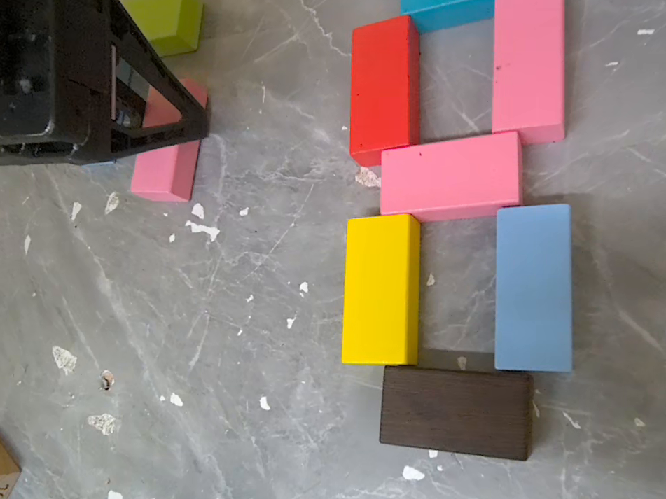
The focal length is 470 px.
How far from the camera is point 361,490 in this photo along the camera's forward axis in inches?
7.80

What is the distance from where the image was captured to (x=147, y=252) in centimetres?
28.7

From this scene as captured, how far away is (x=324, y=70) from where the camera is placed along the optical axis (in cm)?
25.8

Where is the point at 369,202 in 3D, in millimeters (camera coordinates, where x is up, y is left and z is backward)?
(20, -19, -228)

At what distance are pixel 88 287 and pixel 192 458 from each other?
0.118 m

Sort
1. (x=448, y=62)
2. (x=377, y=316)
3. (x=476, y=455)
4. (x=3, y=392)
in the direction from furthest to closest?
(x=3, y=392), (x=448, y=62), (x=377, y=316), (x=476, y=455)

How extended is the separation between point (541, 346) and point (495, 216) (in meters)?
0.058

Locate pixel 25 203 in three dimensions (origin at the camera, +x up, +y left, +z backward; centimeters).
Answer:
(2.5, 19.0, -34.4)

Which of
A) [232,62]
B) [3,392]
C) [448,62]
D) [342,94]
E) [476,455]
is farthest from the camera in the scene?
[3,392]

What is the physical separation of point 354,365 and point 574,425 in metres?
0.096

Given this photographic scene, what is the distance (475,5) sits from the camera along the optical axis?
21.4 centimetres

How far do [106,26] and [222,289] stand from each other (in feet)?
0.377

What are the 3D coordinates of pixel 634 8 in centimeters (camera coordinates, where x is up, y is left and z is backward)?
(9.4, -12.7, -18.9)

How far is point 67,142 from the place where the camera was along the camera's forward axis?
0.609 ft

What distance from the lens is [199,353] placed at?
0.255 meters

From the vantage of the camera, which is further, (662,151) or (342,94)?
(342,94)

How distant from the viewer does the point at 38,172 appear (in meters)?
0.345

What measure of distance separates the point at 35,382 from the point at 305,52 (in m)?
0.235

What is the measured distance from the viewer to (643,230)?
0.551 ft

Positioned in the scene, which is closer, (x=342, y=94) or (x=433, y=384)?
(x=433, y=384)

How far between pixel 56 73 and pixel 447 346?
16.6 centimetres

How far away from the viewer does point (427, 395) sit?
7.08 inches

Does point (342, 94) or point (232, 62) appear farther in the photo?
point (232, 62)
